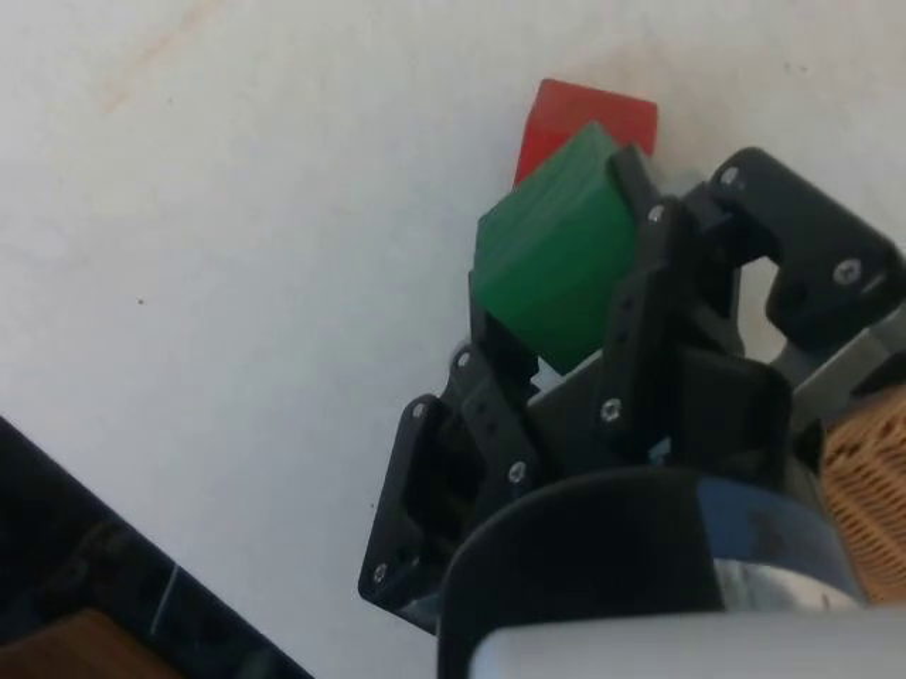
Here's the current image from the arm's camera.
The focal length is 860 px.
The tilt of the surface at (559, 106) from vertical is 2 deg.
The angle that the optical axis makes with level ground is 52 deg.
